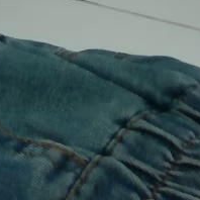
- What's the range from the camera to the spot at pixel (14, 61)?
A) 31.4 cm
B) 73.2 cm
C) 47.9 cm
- A
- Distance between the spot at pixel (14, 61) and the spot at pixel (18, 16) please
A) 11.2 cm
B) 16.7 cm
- A
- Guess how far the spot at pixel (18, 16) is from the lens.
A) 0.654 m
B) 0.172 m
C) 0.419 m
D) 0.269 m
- C
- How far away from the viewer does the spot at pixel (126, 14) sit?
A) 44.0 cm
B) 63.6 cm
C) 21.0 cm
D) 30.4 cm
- A
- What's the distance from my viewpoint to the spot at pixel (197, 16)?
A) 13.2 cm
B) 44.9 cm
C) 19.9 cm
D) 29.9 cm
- B
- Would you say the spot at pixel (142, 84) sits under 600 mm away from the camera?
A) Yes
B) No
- A
